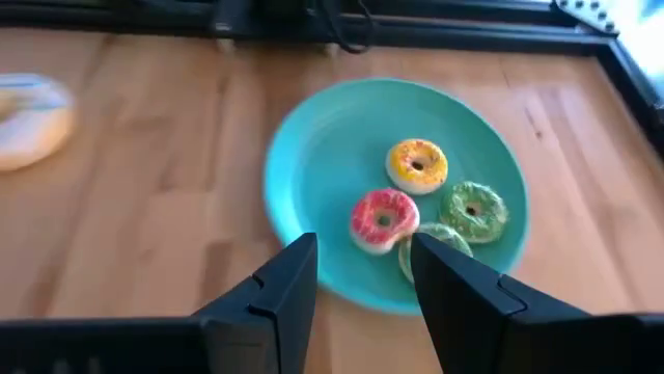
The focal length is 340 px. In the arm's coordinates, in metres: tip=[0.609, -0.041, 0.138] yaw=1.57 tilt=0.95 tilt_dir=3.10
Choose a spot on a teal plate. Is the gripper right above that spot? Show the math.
Teal plate: at (310, 178)
Where the gripper would land: (343, 330)
Offset right in the picture ≈ -0.026 m
Offset up in the picture ≈ 0.105 m
Picture right, in the arm's axes = (cos(yaw), sin(yaw)) = (cos(1.57), sin(1.57)) = (0.001, 1.000)
Picture up, in the arm's axes = (-sin(yaw), cos(yaw)) = (-1.000, 0.001)
Move = offset right × picture right + offset up × picture up = -0.026 × (0.001, 1.000) + 0.105 × (-1.000, 0.001) = (-0.105, -0.026) m
Target = tip + move = (0.609, -0.041) + (-0.105, -0.026) = (0.504, -0.067) m
Distance to move = √((-0.105)² + (-0.026)²) = 0.108 m
Lined up (within 0.02 m)? 0.108 ≥ 0.02, so no
